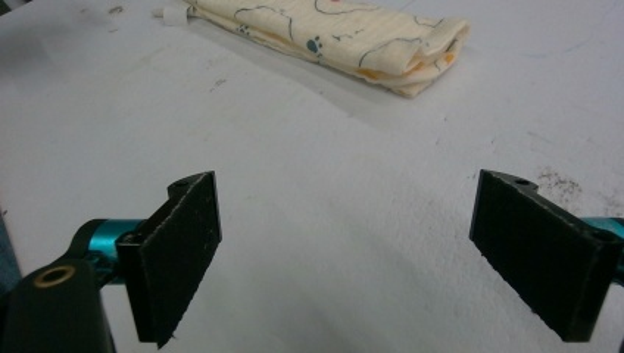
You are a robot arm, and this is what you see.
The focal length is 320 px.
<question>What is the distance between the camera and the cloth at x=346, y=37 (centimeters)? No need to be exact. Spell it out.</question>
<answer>Twenty-one centimetres</answer>
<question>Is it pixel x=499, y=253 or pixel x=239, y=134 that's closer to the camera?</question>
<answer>Pixel x=499, y=253</answer>
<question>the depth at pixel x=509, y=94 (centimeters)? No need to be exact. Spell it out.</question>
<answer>Nineteen centimetres</answer>
